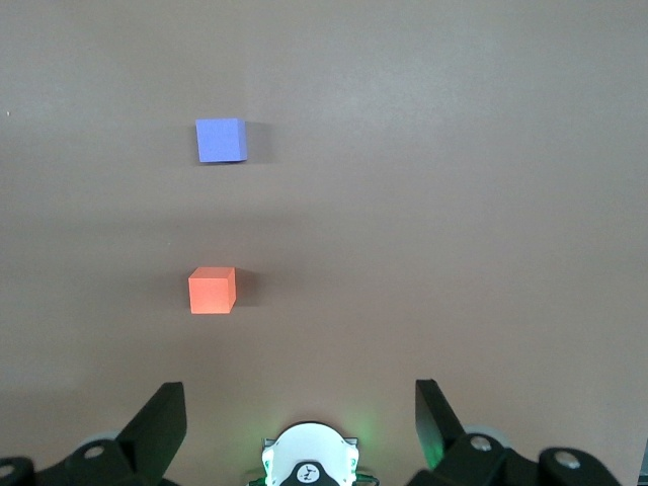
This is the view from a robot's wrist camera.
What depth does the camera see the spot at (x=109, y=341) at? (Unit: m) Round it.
0.71 metres
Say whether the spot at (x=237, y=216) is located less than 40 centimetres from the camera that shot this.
no
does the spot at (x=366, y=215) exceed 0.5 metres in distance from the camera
yes
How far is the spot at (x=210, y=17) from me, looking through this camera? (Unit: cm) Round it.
58 centimetres
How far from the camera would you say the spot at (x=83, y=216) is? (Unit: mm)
649 millimetres
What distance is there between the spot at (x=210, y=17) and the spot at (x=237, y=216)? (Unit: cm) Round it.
30 centimetres
